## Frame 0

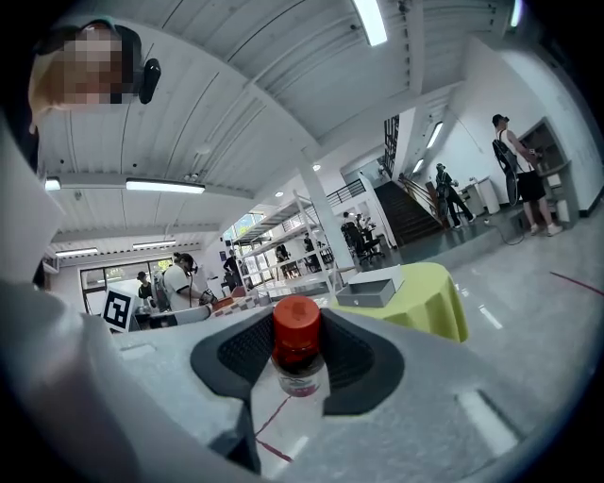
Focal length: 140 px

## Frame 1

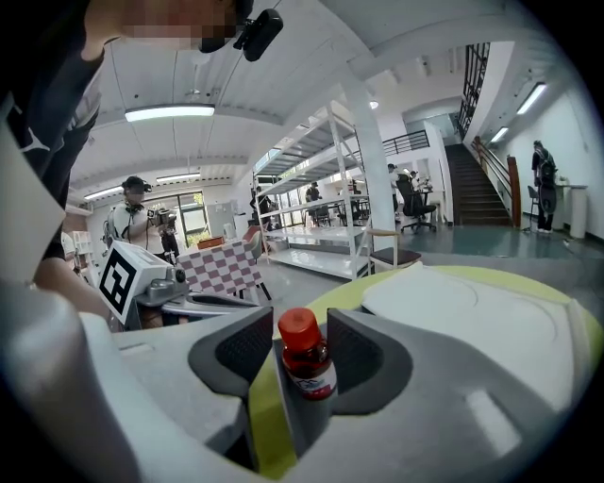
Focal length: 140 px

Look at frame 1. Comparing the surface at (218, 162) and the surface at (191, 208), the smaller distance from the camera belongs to the surface at (218, 162).
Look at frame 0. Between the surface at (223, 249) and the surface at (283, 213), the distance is 4.41 m.
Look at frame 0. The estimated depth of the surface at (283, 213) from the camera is 2.48 m.
